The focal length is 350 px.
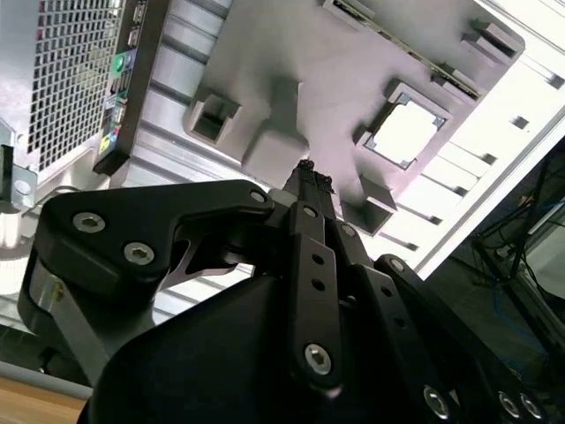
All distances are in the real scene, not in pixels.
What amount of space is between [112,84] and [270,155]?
158 mm

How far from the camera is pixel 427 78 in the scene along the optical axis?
28.9 cm

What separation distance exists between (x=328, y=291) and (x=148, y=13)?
0.27 meters

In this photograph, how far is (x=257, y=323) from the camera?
0.239 ft

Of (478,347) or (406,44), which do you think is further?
(406,44)

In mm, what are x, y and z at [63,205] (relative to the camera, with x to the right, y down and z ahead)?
(-47, -1, 74)

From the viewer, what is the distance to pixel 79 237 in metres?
0.07

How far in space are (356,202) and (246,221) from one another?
263mm

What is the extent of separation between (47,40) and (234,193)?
13.5cm

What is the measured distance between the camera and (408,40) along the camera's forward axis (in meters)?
0.28

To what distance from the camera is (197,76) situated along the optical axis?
0.30 metres

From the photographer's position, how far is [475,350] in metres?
0.09

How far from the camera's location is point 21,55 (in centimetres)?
15.2

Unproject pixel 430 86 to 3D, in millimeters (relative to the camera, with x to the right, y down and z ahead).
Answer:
(126, -104, 292)

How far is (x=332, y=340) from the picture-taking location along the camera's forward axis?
2.71 inches

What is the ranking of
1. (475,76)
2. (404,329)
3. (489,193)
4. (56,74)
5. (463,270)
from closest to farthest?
(404,329) < (56,74) < (475,76) < (489,193) < (463,270)

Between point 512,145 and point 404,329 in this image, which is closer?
point 404,329

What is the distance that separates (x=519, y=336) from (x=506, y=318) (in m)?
0.17

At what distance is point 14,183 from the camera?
185 mm

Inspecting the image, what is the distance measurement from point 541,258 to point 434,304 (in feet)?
4.77

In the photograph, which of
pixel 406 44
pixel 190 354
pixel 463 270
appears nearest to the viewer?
pixel 190 354

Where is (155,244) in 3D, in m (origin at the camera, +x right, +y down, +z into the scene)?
(-0.027, 0.007, 0.077)

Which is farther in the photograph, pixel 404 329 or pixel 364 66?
pixel 364 66
